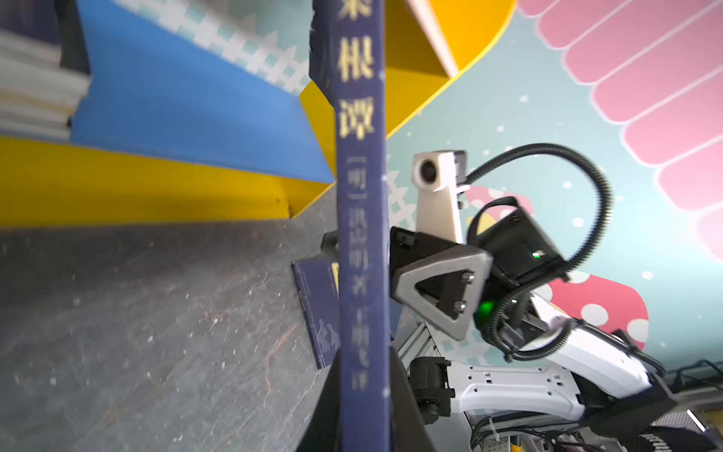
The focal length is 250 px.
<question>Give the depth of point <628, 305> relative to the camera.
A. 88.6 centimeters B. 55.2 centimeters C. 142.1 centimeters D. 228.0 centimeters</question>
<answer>B. 55.2 centimeters</answer>
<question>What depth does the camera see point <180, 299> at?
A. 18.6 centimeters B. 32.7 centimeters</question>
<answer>B. 32.7 centimeters</answer>
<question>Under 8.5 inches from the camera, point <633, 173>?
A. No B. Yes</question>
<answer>A. No</answer>
